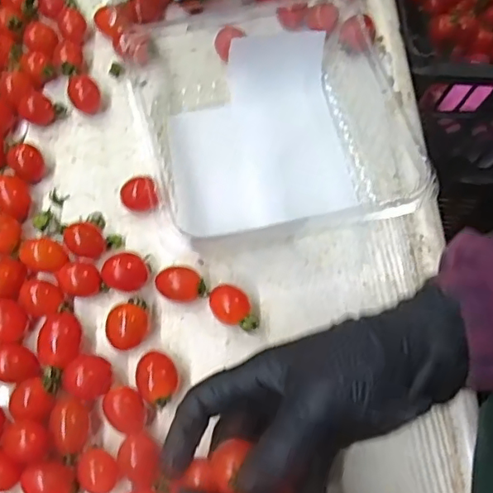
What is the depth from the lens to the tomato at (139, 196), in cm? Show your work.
Edge pixels: (119, 194), (158, 194)
True span parallel to the image plane ≈ 2.7 cm
Span in the image = 158 - 119 = 39 px
Focal length ≈ 560 px
Depth = focal length * true span / span in the image = 560 * 2.7 / 39 = 38.8 cm
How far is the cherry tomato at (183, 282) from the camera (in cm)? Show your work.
Edge pixels: (155, 284), (205, 284)
True span parallel to the image plane ≈ 3.3 cm
Span in the image = 205 - 155 = 50 px
Depth = focal length * true span / span in the image = 560 * 3.3 / 50 = 37.0 cm
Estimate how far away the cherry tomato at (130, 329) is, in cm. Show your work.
Edge pixels: (128, 301), (128, 351)
True span parallel to the image plane ≈ 3.2 cm
Span in the image = 351 - 301 = 50 px
Depth = focal length * true span / span in the image = 560 * 3.2 / 50 = 35.8 cm
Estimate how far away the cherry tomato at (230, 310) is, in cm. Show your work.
Edge pixels: (209, 307), (254, 307)
True span parallel to the image plane ≈ 2.9 cm
Span in the image = 254 - 209 = 45 px
Depth = focal length * true span / span in the image = 560 * 2.9 / 45 = 36.1 cm
